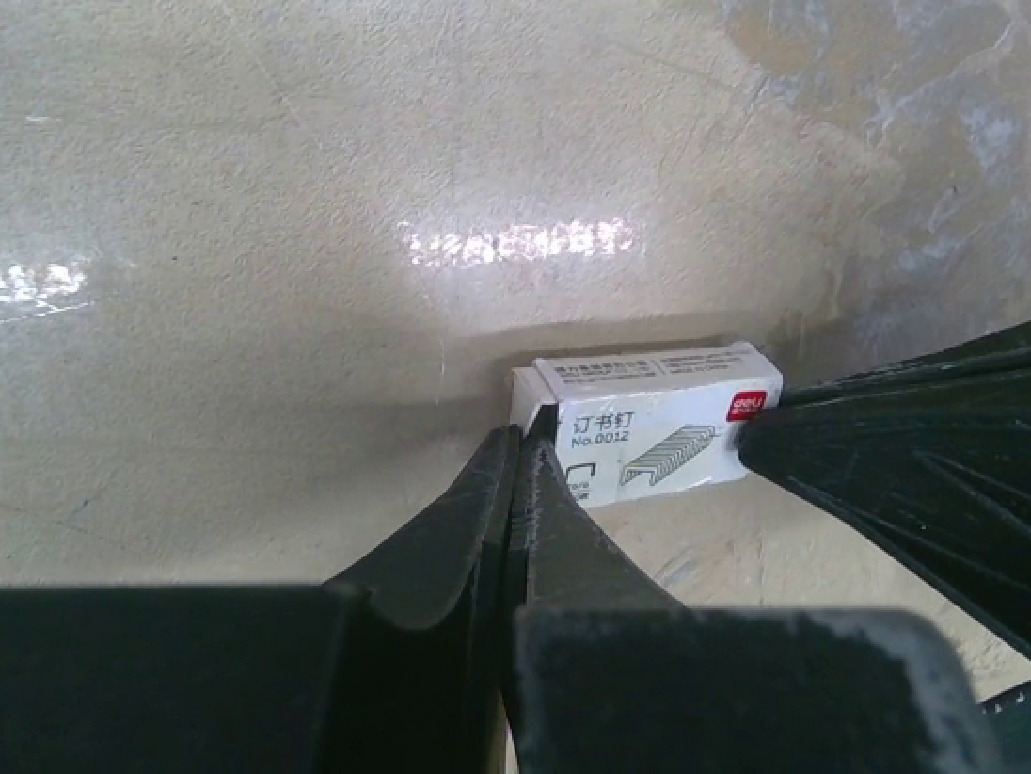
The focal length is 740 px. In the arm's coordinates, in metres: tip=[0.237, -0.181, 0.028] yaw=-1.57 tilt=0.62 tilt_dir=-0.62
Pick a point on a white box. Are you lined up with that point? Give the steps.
White box: pixel (648, 420)
Going straight down, the gripper lands at: (494, 413)
Offset right in the image ~ 0.027 m
Offset up in the image ~ 0.004 m
Image right, in the arm's axes = (cos(yaw), sin(yaw)) = (cos(-1.57), sin(-1.57)) = (0.001, -1.000)
Image up, in the arm's axes = (-sin(yaw), cos(yaw)) = (1.000, 0.001)
Move = offset right * image right + offset up * image up = 0.027 * (0.001, -1.000) + 0.004 * (1.000, 0.001) = (0.004, -0.027) m
Goal = tip + move = (0.237, -0.181) + (0.004, -0.027) = (0.241, -0.208) m
Distance to move = sqrt(0.004**2 + (-0.027)**2) = 0.027 m
Lined up (within 0.02 m)? 0.027 >= 0.02, so no
